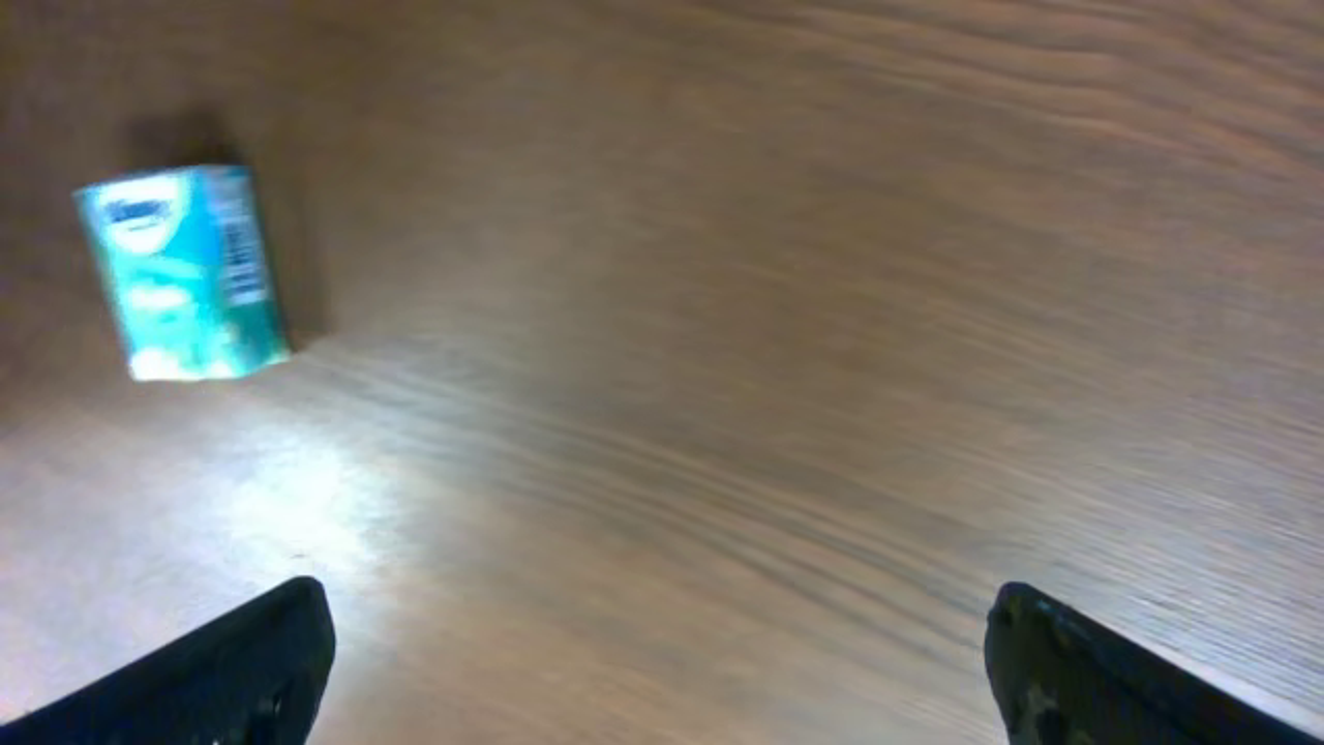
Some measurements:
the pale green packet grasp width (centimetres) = 5.7
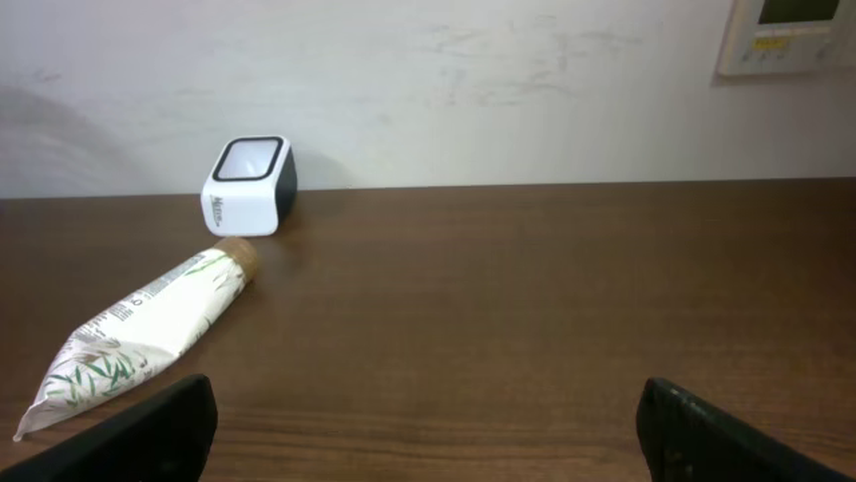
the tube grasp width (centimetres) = 6.4
